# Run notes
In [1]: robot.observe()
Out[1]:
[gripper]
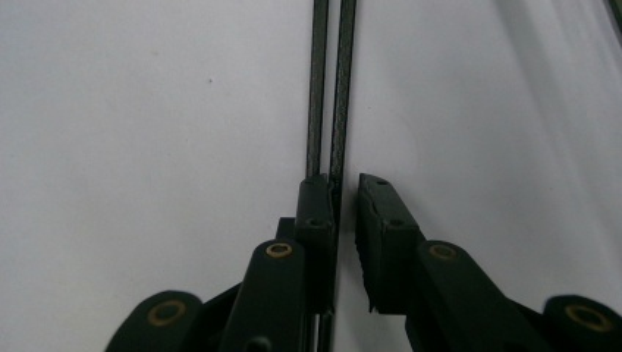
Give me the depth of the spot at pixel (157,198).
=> 11.2 cm
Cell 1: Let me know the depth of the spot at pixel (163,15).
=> 10.8 cm
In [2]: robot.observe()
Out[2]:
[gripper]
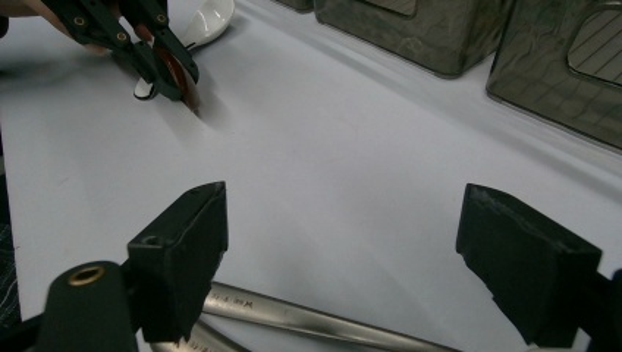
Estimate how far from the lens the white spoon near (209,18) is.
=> 29.0 cm
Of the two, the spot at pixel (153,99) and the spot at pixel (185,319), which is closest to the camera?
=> the spot at pixel (185,319)
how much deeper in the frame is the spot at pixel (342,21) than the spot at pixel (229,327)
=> 13.1 cm
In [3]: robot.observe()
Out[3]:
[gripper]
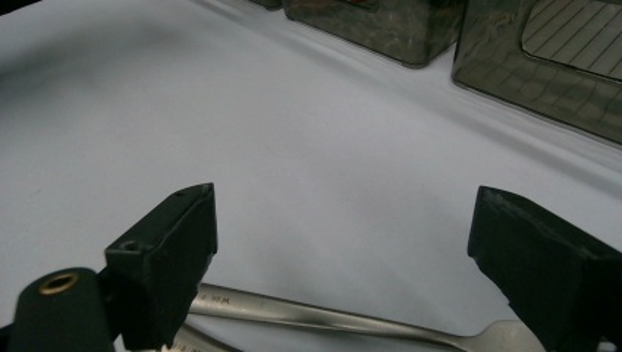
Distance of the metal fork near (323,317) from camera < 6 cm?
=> no
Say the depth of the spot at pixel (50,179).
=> 19.9 cm
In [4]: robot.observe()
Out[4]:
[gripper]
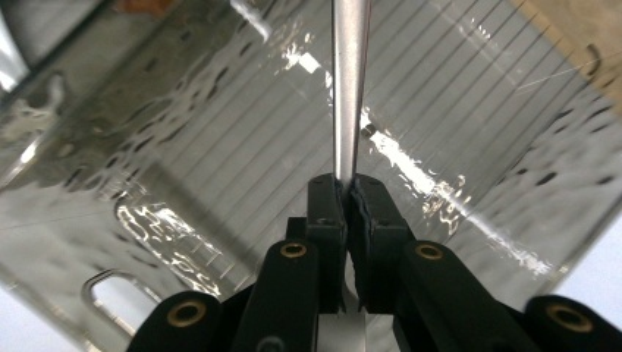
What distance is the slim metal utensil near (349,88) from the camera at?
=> 8.2 cm
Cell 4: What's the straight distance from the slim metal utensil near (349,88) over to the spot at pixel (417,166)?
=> 10.9 cm
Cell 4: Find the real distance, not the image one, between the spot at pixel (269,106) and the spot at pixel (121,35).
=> 8.2 cm
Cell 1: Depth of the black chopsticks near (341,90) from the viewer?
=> 10.6 cm
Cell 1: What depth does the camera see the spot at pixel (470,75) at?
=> 10.5 cm
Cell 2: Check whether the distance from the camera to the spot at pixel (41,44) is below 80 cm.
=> yes
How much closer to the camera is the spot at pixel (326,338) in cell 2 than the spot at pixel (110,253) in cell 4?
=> 5.1 cm
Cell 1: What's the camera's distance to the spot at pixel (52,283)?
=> 11.6 cm
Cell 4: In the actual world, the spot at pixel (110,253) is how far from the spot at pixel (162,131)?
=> 7.2 cm
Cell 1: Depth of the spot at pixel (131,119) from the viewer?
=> 11.1 cm
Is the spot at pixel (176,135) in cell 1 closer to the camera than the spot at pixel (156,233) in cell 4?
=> yes
